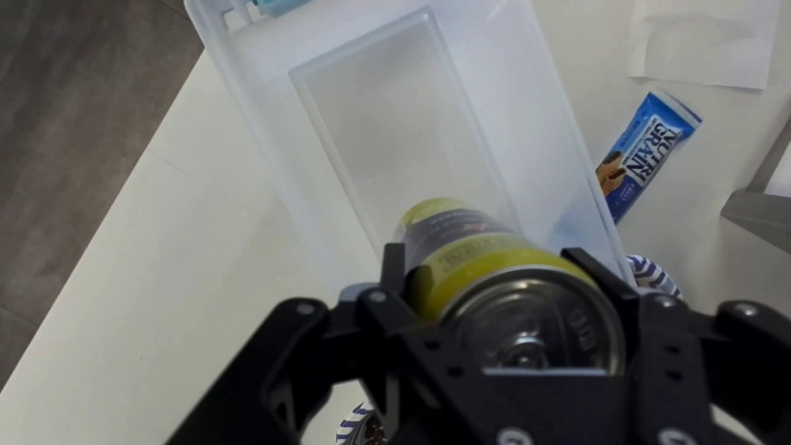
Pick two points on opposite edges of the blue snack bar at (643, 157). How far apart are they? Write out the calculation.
Actual size ≈ 4.1 cm
Edges: (619, 137), (658, 170)
Size in pixels = √((658 - 619)² + (170 - 137)²) = 51 px
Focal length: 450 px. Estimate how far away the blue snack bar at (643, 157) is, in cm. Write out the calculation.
Depth = focal length · actual size / size in pixels = 450 · 4.1 / 51 = 36.2 cm
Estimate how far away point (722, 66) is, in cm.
37.0
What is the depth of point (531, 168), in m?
0.375
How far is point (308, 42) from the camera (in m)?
0.347
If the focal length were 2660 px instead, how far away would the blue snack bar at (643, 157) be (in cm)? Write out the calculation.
Depth = focal length · actual size / size in pixels = 2660 · 4.1 / 51 = 213.8 cm
